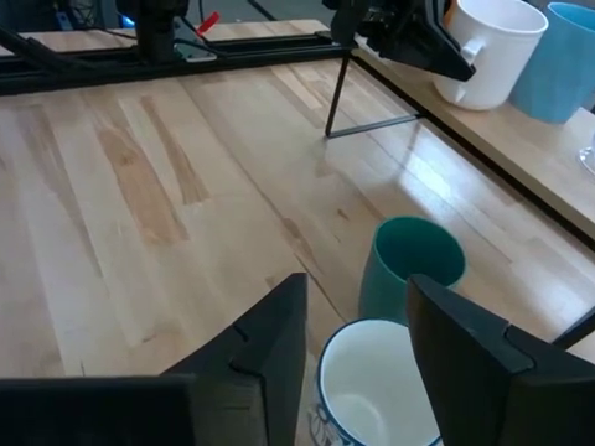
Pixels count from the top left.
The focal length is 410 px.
<question>Which object has the smaller distance to the gripper's fingertips, the white mug at pixel (508, 30) or the green cup at pixel (414, 248)?</question>
<answer>The green cup.</answer>
<question>Measured against the blue mug at pixel (585, 43), does the green cup at pixel (414, 248) sit left or right in the frame?</question>
<answer>Left.</answer>
<question>If the goal is to close the gap to the blue mug at pixel (585, 43), should the gripper travel up or down in the image?</question>
<answer>Up.</answer>
